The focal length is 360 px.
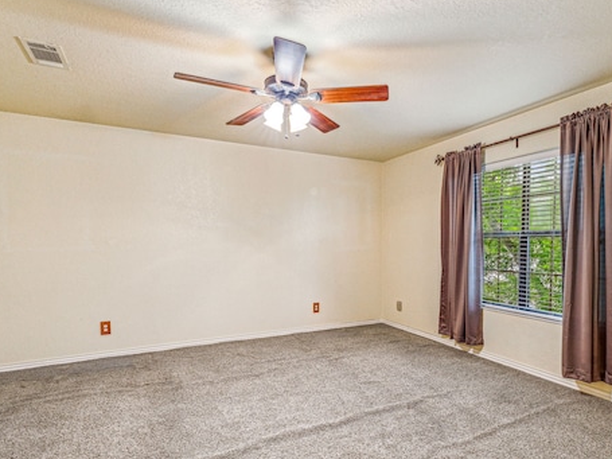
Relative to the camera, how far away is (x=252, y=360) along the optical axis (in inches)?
140

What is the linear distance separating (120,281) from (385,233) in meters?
3.23

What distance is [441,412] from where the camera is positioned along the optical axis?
2.31 meters

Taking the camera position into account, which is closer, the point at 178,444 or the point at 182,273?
the point at 178,444

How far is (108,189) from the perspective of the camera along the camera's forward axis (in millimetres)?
3883

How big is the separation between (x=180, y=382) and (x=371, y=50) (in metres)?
2.86

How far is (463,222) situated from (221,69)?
102 inches

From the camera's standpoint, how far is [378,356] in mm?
3540

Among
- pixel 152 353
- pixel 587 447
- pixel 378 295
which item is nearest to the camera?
pixel 587 447

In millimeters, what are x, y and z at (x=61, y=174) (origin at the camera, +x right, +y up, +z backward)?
(-2287, 516, -3729)

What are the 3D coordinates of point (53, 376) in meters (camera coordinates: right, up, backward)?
(-2.13, -1.26, -3.32)

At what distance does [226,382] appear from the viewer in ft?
9.88

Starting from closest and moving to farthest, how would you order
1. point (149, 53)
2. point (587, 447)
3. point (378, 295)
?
point (587, 447) → point (149, 53) → point (378, 295)

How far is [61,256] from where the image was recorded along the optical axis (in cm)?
372

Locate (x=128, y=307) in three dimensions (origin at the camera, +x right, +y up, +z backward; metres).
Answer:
(-1.79, -0.81, -3.91)

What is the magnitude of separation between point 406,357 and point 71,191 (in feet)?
11.9

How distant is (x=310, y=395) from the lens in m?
2.70

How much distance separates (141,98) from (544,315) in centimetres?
379

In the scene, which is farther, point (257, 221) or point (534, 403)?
point (257, 221)

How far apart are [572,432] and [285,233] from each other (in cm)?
339

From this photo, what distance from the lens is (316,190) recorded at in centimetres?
473

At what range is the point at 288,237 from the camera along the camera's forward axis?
459 centimetres

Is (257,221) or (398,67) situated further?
(257,221)
